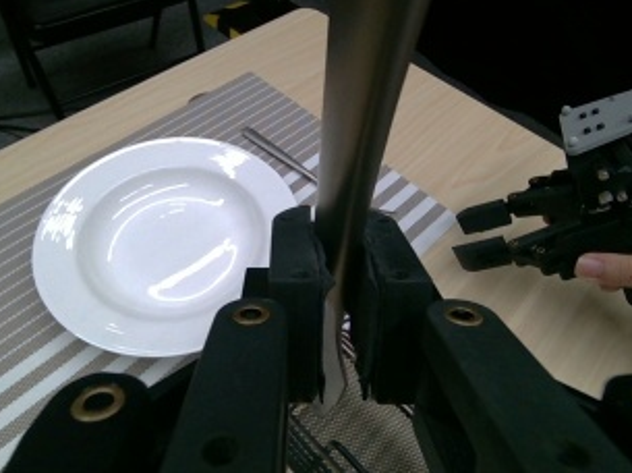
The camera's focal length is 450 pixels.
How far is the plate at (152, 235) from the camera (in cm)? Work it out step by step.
Physical size ≈ 20.5 cm
Edge pixels: (78, 335), (229, 145)
Size in pixels = √((229 − 78)² + (335 − 145)²) = 243 px
Depth = focal length × physical size / size in pixels = 450 × 20.5 / 243 = 38.0 cm
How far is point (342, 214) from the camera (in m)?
0.084
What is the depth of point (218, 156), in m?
0.415
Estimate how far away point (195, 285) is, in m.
0.363
